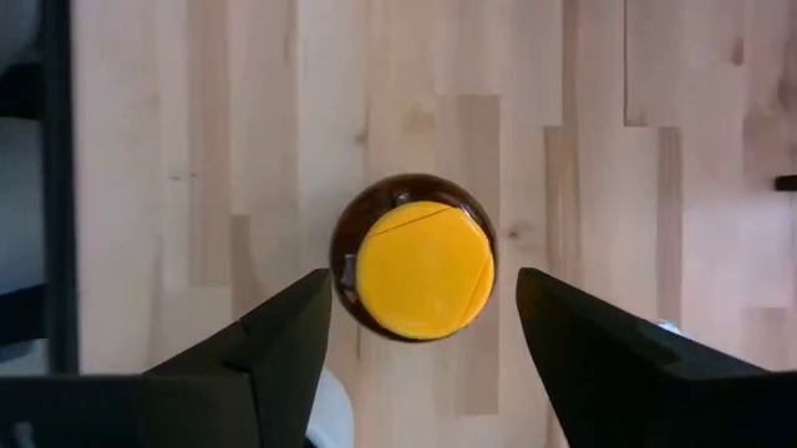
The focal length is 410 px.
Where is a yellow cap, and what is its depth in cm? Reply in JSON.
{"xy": [425, 256], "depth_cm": 13.5}
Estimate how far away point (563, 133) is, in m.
0.275
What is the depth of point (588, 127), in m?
0.276
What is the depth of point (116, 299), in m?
0.263
